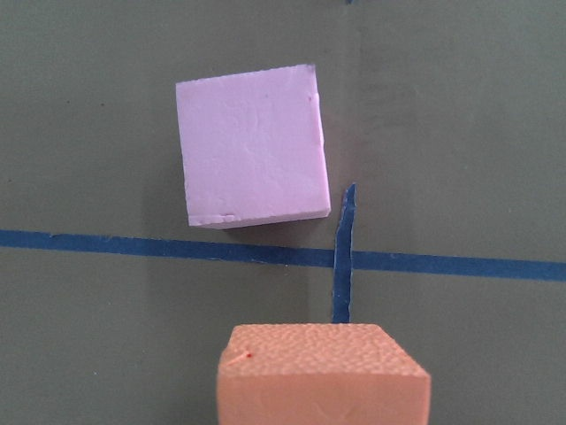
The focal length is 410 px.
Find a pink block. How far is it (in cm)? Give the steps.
Position in the image: (250, 128)
Edges: (182, 155), (323, 139)
Size in pixels = √((323 − 182)² + (155 − 139)²) = 142 px
Real size ≈ 5.9 cm
Distance = focal length × real size ÷ size in pixels = 410 × 5.9 ÷ 142 = 17.0 cm
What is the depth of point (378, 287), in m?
0.221
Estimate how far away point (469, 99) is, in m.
0.224
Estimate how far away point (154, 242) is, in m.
0.231
